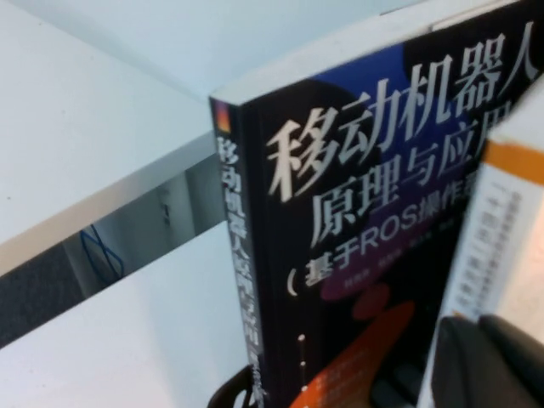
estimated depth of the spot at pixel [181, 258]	46.6 centimeters
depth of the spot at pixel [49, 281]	145.2 centimeters
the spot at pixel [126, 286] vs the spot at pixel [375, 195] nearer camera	the spot at pixel [375, 195]
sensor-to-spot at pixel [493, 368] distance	9.0 centimeters
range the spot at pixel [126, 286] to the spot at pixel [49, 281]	113.1 centimeters
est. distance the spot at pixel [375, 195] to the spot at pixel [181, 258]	29.1 centimeters
